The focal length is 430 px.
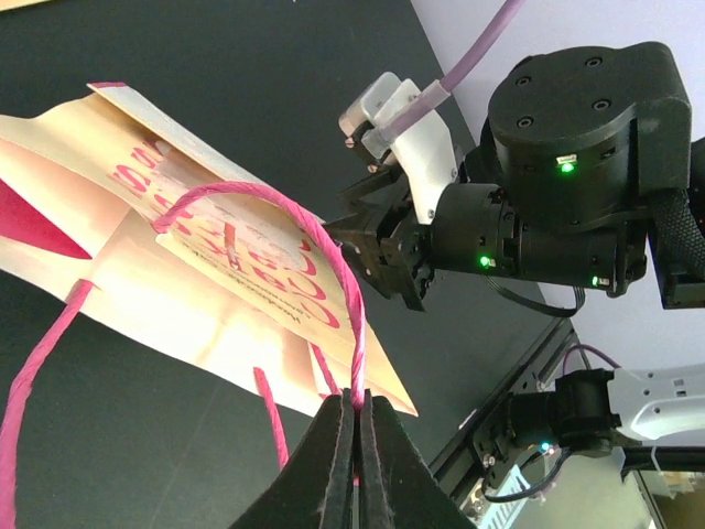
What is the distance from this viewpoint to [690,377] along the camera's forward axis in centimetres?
40.3

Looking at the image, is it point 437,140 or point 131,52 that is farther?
point 131,52

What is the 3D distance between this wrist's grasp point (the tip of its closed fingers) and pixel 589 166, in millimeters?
138

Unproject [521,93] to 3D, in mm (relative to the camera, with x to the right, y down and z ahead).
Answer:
(72, -74, 183)

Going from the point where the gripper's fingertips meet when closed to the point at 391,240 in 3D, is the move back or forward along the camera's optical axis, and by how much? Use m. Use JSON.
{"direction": "forward", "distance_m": 0.154}

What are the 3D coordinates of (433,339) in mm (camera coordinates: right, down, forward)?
(95, 86, 515)

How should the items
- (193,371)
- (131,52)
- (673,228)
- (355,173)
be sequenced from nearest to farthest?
(673,228) < (193,371) < (131,52) < (355,173)

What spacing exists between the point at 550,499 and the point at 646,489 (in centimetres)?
36.9

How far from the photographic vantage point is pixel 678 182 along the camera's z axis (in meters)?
0.178

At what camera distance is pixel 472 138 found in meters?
0.754

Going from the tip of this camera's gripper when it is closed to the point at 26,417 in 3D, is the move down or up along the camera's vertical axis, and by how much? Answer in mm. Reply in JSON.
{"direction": "down", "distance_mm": 54}

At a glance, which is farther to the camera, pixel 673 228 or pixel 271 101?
pixel 271 101

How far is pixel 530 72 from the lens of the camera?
188mm

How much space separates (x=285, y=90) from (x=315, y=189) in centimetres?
11.7

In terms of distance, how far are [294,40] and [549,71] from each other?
0.406 meters

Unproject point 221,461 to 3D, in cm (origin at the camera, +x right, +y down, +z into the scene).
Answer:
(-9.6, 14.1, 31.3)

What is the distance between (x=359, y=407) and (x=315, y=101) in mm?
475

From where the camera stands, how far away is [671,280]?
0.198m

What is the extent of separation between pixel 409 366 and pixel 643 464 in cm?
59.8

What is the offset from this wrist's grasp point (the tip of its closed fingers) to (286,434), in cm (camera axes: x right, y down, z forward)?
(-5.5, 10.4, 25.8)

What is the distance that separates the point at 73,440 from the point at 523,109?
0.305 metres

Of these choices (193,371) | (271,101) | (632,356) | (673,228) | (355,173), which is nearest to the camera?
(673,228)

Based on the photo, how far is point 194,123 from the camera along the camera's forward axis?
0.383 m

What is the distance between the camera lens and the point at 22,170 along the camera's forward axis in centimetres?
16.1

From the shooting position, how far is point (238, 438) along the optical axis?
0.327 meters

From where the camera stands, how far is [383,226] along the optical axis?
26.5 centimetres

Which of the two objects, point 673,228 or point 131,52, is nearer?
point 673,228
